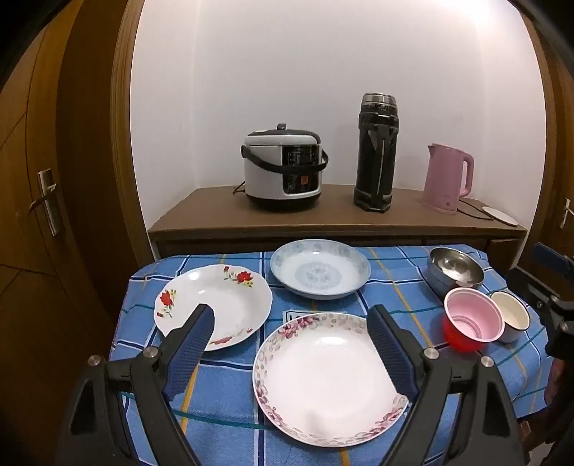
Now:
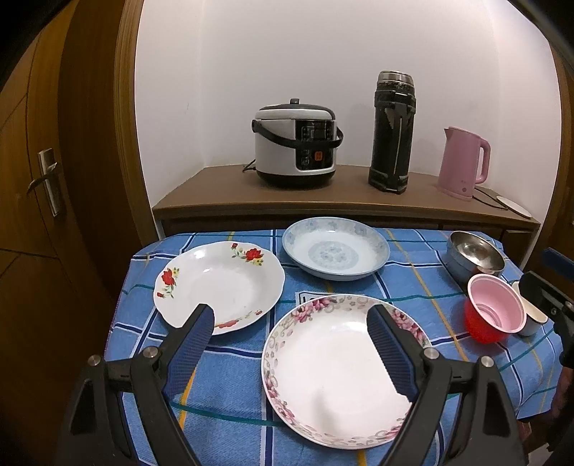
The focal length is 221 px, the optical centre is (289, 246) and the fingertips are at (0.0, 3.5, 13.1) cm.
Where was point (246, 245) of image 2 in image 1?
[237, 268]
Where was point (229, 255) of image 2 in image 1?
[222, 278]
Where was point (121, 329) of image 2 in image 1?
[123, 346]
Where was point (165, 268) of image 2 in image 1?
[163, 290]
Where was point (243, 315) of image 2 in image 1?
[235, 333]
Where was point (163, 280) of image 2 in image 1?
[162, 301]
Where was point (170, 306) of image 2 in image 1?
[169, 324]
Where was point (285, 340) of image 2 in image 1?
[274, 354]
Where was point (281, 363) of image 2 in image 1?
[270, 374]
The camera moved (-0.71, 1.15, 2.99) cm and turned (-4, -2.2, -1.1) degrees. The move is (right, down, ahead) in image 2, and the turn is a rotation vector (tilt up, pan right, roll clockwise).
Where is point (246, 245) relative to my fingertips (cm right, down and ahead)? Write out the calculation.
In image 1: (237, 268)
Lens distortion: small
Without the rotation = (237, 268) rotated by (4, 2.2, 1.1) degrees = (246, 251)
Parallax in y = 251 − 245 = 6 px, too small to triangulate
Depth ≈ 34.3 cm
Right of the camera = (x − centre x) × depth / focal length = (246 − 289) × 34.3 / 221 = -6.7 cm
Down from the camera = (y − centre y) × depth / focal length = (245 − 246) × 34.3 / 221 = -0.2 cm
From the fingertips = (right, down, depth) − fingertips = (-6.7, -0.2, 34.3) − (0.0, 3.5, 13.1) = (-6.7, -3.7, 21.2) cm
Is that point where the fingertips would close? no
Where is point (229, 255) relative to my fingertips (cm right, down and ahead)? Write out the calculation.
In image 1: (222, 278)
Lens distortion: small
Without the rotation = (222, 278) rotated by (4, 2.2, 1.1) degrees = (231, 261)
Parallax in y = 261 − 255 = 6 px, too small to triangulate
Depth ≈ 33.9 cm
Right of the camera ≈ -9.4 cm
Down from the camera ≈ 1.4 cm
From the fingertips = (right, down, depth) − fingertips = (-9.4, 1.4, 33.9) − (0.0, 3.5, 13.1) = (-9.4, -2.1, 20.8) cm
Is that point where the fingertips would close? no
